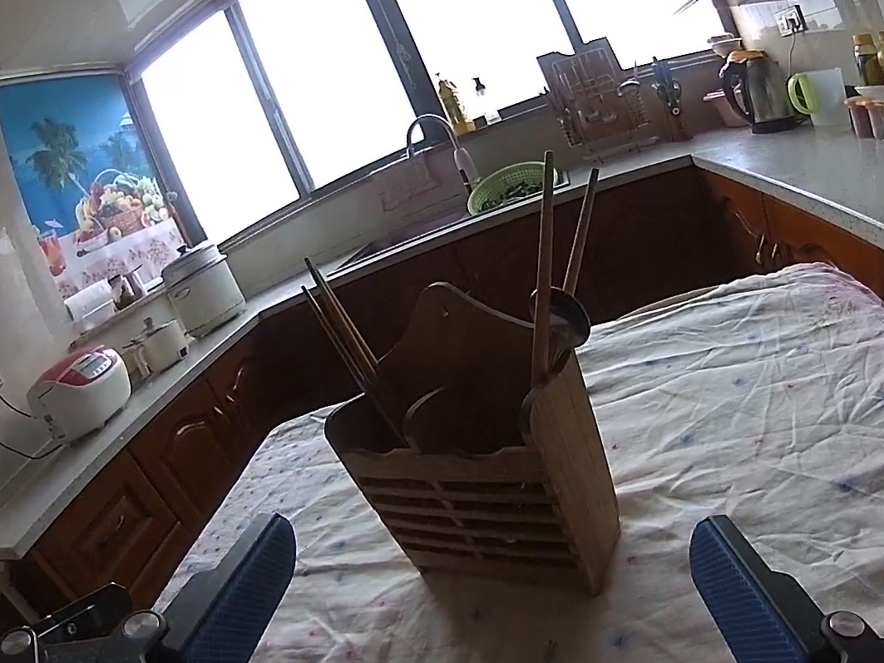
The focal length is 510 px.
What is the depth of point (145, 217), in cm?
192.4
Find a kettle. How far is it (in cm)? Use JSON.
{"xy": [753, 81], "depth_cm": 111.8}
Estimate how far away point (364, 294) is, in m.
1.504
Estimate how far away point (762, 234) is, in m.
0.888
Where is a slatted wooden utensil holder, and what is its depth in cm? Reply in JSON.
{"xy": [499, 483], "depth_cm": 26.8}
